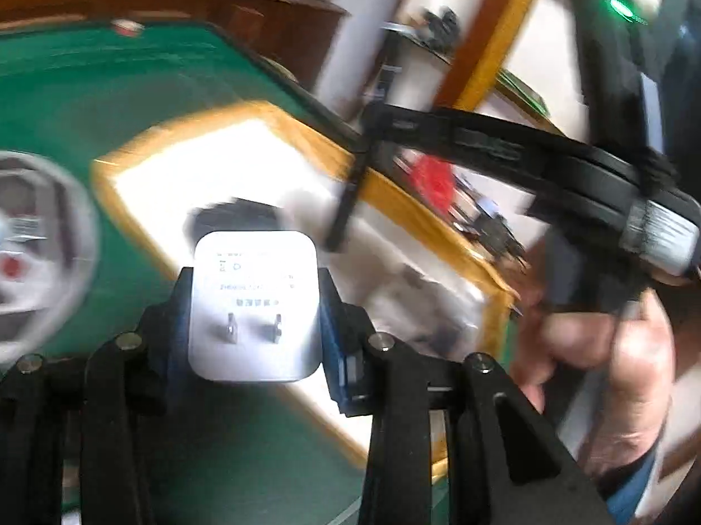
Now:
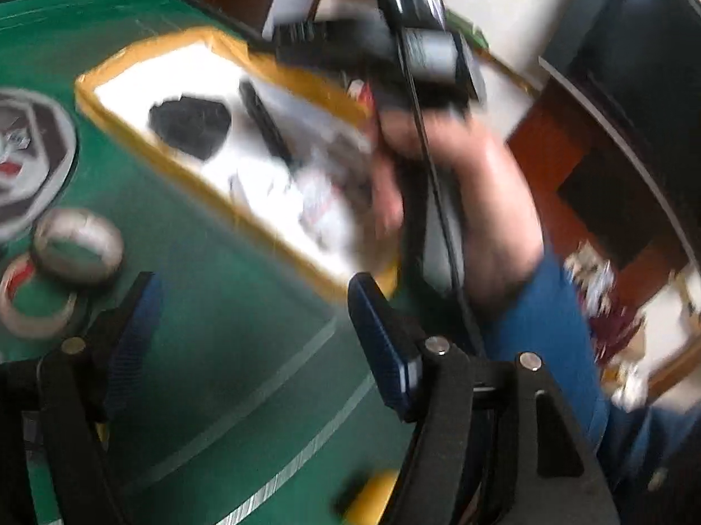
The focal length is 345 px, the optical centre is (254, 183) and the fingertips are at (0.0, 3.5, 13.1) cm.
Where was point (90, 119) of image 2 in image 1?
[111, 217]
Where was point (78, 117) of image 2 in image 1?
[98, 211]
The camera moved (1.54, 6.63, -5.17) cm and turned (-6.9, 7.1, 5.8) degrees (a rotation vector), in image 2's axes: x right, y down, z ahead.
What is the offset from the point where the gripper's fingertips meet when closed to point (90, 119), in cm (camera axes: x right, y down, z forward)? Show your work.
Match in image 1: (111, 217)
Lens distortion: too large to triangulate
Estimated depth: about 29.2 cm
Right of the camera: about -15.3 cm
Down from the camera: about -6.0 cm
Offset = (right, down, depth) - fingertips = (-15.3, -6.0, 29.2) - (0.0, 3.5, 13.1) = (-15.3, -9.5, 16.1) cm
Would closing now pinch that exact spot? no
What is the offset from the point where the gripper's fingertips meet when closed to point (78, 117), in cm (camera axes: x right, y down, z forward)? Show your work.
Match in image 1: (98, 211)
Lens distortion: too large to triangulate
Estimated depth: about 29.3 cm
Right of the camera: about -16.8 cm
Down from the camera: about -6.3 cm
Offset = (right, down, depth) - fingertips = (-16.8, -6.3, 29.3) - (0.0, 3.5, 13.1) = (-16.8, -9.8, 16.2) cm
Would closing now pinch that exact spot? no
